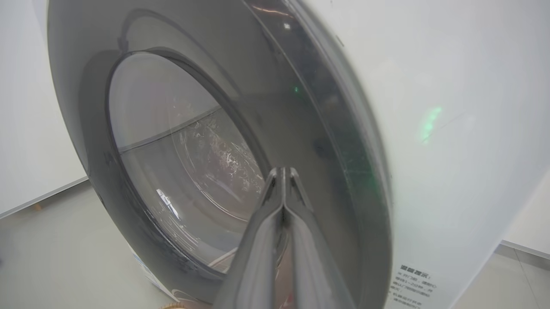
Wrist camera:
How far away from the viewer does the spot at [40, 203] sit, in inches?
approximately 31.1 inches
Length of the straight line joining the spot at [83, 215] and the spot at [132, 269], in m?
approximately 0.345 metres
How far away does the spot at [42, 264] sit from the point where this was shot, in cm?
approximately 57.6 centimetres
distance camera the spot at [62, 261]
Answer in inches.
approximately 23.3 inches
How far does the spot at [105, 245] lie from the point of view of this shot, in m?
approximately 0.656 metres
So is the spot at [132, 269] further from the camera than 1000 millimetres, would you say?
no
